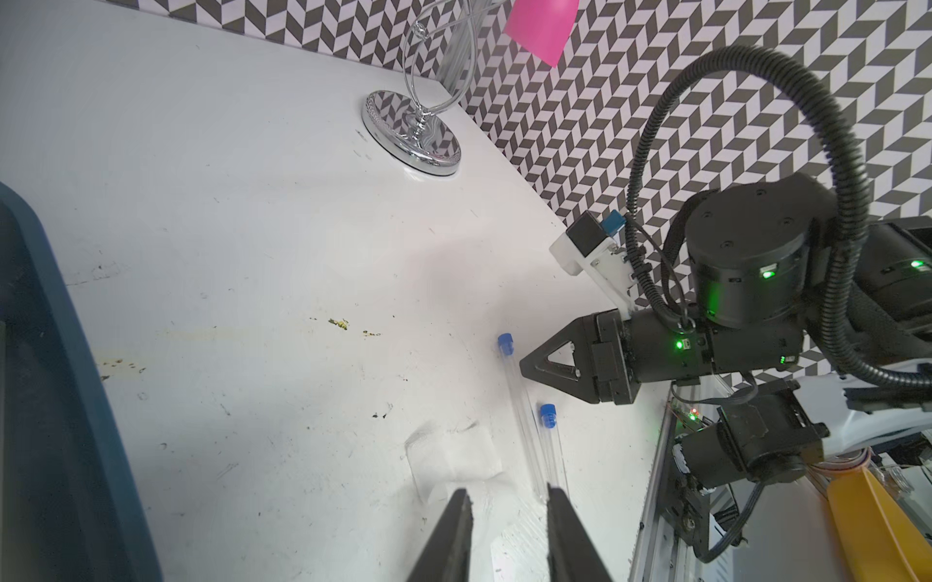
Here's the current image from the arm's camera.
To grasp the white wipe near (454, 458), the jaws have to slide left.
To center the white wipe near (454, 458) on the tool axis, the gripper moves 0.030 m to the left and 0.129 m down.
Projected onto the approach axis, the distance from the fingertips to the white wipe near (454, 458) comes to 0.120 m.
